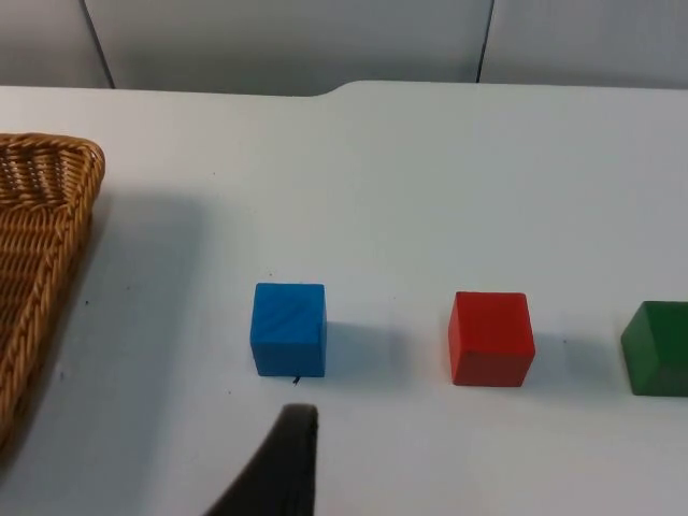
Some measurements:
1. Width of the red block please.
[A] 1.1 inches [B] 4.3 inches [C] 2.1 inches [D] 0.5 inches
C
2. Order the red block and the basket by distance to the camera: which is closest?
[A] the basket [B] the red block
B
3. Measure the width of the blue cube near <290, 319> from the image.
[A] 7.8 inches [B] 1.9 inches [C] 0.9 inches [D] 3.9 inches
B
